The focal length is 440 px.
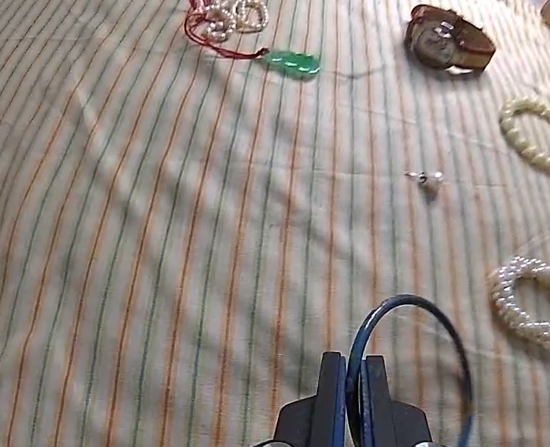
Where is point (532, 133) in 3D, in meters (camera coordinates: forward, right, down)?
(0.238, 0.160, -0.060)

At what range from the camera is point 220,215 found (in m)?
0.176

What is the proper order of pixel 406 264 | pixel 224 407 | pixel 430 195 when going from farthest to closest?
pixel 430 195 > pixel 406 264 > pixel 224 407

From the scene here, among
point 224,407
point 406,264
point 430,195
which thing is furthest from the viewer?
point 430,195

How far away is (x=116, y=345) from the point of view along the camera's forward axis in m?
0.144

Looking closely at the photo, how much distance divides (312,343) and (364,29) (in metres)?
0.204

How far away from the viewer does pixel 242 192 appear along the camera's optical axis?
182 mm

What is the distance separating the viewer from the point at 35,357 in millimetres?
135

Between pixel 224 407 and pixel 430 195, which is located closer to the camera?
pixel 224 407

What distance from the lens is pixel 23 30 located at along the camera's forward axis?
0.693 feet

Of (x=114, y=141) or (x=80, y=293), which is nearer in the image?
(x=80, y=293)

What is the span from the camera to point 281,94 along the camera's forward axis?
214mm

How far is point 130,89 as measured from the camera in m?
0.200

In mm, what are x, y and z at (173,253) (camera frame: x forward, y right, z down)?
(165, -39, 11)

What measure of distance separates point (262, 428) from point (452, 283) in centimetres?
10.1

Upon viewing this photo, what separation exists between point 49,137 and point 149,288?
0.291ft

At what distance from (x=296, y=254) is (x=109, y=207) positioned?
7.8 cm

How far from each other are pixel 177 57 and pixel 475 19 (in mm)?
241

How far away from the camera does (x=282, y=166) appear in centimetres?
19.2

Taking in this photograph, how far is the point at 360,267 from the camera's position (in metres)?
0.174

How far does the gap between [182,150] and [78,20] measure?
0.123 m

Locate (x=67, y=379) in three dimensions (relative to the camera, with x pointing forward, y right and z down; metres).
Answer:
(0.135, -0.075, 0.052)

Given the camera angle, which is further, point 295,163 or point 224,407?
point 295,163
